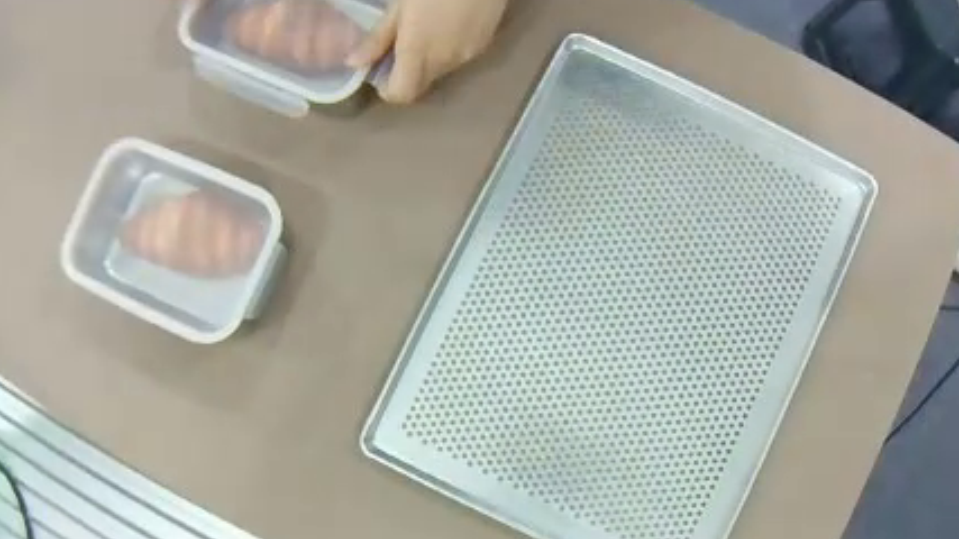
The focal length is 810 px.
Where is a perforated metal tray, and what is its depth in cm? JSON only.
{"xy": [618, 317], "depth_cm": 66.9}
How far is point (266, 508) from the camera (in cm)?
65.9
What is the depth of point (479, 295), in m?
0.669
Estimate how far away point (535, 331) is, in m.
0.668
